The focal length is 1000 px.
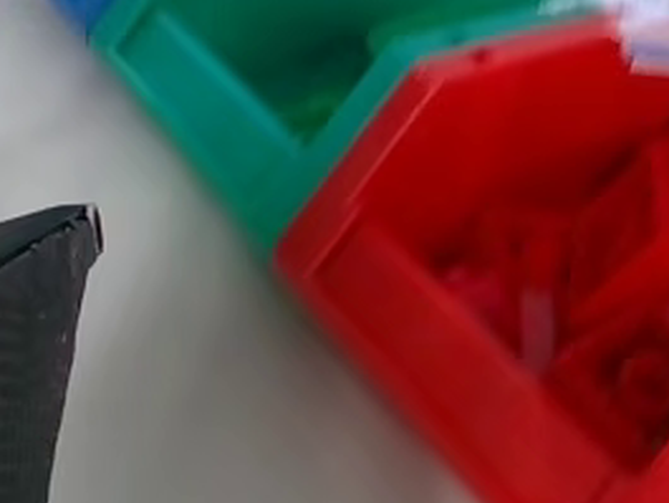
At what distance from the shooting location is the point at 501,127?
0.867 feet

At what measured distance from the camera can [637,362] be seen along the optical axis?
0.223 m

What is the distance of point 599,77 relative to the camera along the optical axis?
0.912 ft

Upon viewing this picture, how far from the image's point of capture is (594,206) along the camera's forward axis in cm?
28.1

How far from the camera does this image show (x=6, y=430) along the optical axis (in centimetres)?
8.1

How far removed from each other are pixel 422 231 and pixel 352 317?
0.121 ft

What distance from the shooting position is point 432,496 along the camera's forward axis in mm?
245

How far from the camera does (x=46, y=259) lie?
0.293ft

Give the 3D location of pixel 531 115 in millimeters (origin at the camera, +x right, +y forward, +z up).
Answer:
(54, 270, 38)

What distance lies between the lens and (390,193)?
25.5cm

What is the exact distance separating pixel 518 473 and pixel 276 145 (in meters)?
0.109

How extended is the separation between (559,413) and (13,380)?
0.148 meters

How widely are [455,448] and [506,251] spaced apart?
6.3 centimetres

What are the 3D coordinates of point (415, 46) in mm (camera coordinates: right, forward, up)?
(21, 254, 53)

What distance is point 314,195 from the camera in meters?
0.256

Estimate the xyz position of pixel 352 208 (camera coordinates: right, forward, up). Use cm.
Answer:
(0.5, 24.9, 1.1)

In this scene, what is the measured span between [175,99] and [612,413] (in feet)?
0.522
